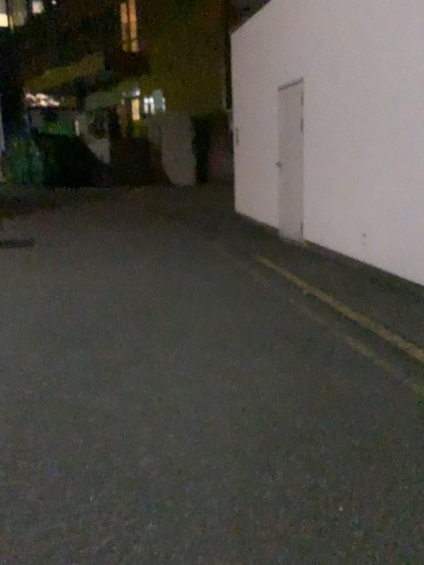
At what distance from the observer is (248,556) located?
2.20 m

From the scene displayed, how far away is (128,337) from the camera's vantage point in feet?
15.5

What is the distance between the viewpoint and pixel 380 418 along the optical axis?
11.0ft

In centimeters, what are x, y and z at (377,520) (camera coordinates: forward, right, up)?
(242, 63, -91)

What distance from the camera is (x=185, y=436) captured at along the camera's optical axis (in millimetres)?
3145

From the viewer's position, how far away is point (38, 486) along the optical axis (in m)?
2.67

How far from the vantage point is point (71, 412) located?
136 inches

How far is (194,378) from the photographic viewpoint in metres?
3.91

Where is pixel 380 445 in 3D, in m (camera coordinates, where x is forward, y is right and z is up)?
(3.04, 0.80, -0.78)

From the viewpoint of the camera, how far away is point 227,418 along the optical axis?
335cm

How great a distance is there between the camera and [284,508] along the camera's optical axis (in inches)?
98.3
